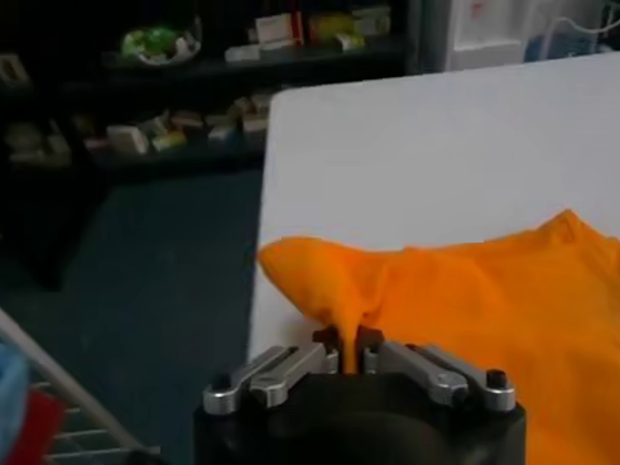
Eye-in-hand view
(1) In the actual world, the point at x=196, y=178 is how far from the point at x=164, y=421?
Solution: Just about 1.08 m.
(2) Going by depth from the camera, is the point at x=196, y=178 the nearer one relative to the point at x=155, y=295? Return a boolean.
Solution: False
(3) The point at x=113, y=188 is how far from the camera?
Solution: Approximately 1.89 m.
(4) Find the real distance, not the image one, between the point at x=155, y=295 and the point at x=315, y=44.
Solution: I get 1.09 m.
